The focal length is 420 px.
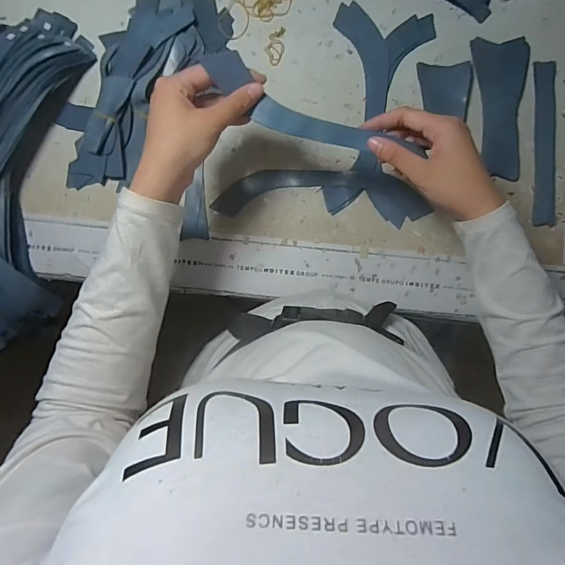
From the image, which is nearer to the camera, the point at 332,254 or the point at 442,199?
the point at 442,199

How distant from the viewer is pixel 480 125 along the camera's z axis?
462 mm

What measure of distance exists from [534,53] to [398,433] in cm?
48.6

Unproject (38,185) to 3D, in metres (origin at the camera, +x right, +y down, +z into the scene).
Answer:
(-0.280, -0.116, 0.496)

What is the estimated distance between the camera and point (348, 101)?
0.470m

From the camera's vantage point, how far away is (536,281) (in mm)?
322

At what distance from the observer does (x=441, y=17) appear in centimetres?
45.7

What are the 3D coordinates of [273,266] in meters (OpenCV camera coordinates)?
(-0.009, -0.022, 0.488)

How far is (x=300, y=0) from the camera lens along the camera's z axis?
1.514ft

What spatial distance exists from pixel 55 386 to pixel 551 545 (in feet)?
1.096

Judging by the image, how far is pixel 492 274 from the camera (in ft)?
1.098

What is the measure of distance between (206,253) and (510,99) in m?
0.398

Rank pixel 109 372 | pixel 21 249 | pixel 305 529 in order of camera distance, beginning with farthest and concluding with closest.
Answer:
1. pixel 21 249
2. pixel 109 372
3. pixel 305 529

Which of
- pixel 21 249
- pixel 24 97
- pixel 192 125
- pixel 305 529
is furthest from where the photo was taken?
pixel 21 249

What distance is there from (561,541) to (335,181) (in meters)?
0.373

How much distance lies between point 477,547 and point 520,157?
434 millimetres

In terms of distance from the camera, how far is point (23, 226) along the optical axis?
497 millimetres

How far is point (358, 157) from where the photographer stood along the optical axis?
46.8 cm

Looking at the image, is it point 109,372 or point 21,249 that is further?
point 21,249

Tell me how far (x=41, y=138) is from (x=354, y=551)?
519 millimetres

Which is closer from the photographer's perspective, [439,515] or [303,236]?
[439,515]

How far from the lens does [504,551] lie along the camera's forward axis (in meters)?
0.171

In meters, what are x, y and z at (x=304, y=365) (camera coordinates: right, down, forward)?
(0.017, 0.056, 0.307)
